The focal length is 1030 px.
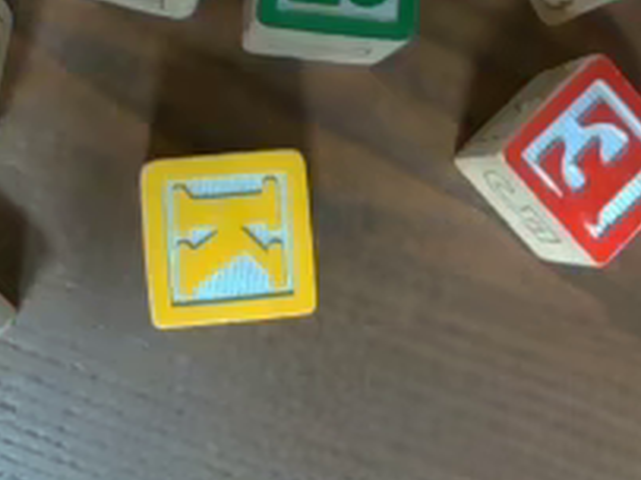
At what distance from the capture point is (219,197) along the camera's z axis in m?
0.185

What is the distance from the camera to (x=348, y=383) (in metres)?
0.221

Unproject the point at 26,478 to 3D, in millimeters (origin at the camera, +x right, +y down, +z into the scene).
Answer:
(-60, 48, 211)

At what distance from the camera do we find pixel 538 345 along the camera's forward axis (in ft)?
0.746

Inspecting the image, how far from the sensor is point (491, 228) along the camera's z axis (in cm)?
22.5

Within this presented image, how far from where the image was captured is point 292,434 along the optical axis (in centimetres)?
21.9

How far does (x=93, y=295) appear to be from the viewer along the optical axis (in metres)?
0.212

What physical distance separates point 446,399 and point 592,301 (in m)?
0.039

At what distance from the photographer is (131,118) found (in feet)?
0.694

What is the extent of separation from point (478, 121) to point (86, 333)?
0.309ft

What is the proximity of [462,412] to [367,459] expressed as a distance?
23 mm

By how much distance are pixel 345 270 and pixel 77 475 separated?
0.227 feet

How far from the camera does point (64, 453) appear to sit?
8.35 inches

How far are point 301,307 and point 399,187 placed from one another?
4.5cm

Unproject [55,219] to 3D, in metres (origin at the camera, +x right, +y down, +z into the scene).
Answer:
(-0.055, -0.004, 0.210)

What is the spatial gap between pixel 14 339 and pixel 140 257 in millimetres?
30

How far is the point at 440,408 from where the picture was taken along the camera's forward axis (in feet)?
0.736

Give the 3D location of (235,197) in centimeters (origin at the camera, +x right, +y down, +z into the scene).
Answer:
(-1.6, -0.8, 18.5)
